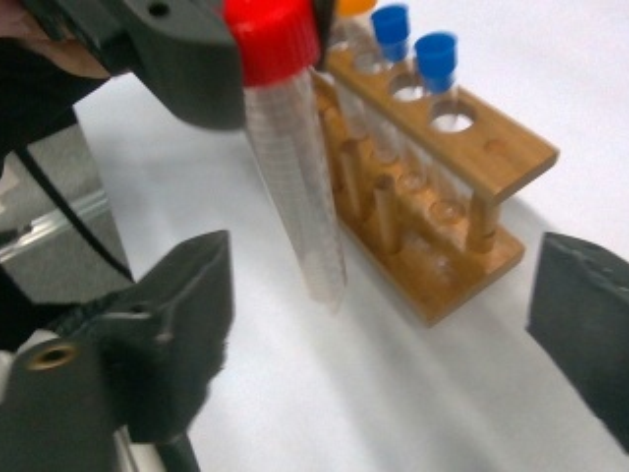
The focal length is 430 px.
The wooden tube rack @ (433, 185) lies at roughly 0.247 meters from the camera.
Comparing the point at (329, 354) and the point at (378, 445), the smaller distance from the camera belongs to the point at (378, 445).
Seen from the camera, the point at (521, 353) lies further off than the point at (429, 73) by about 0.039 meters.
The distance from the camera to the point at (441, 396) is 0.202 meters.
